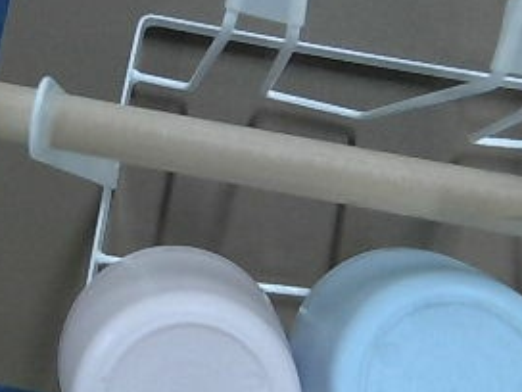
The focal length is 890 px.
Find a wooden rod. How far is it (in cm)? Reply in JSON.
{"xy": [313, 170], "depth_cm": 20.6}
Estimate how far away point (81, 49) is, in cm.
38.8
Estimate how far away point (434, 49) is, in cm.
37.7
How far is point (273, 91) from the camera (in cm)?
37.8
